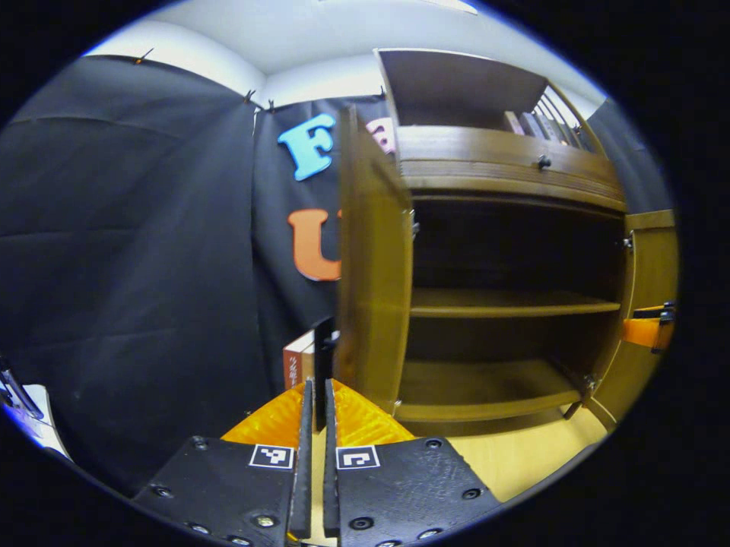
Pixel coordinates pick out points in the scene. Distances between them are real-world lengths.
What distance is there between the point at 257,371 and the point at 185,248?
593 mm

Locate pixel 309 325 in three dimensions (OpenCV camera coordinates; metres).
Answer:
(-0.208, 0.226, 0.884)

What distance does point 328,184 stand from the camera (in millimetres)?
833

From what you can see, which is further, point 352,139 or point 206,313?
point 206,313

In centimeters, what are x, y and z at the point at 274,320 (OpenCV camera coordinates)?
(-35.5, 21.2, 89.5)

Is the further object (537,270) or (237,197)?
(237,197)

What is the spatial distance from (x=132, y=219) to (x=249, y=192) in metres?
0.449

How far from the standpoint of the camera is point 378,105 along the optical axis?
83.6 cm

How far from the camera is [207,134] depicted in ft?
1.897

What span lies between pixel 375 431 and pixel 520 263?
2.263ft

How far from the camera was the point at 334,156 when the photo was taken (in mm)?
826

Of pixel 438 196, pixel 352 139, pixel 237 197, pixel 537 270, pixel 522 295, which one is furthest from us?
pixel 237 197

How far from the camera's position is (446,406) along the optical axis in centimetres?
48.6

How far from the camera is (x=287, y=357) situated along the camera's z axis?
420mm

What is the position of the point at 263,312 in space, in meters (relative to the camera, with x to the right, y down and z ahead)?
(-0.388, 0.173, 0.866)

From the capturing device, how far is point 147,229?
1.516 ft

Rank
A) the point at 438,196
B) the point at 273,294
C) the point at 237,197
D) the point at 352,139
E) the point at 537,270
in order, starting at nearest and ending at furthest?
1. the point at 352,139
2. the point at 438,196
3. the point at 537,270
4. the point at 237,197
5. the point at 273,294

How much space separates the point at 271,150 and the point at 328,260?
22.95 inches

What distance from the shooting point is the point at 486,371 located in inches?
24.40

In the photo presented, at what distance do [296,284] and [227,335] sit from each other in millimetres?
330

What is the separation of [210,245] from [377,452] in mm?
791

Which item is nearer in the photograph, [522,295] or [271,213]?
[522,295]

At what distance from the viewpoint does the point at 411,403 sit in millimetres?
515
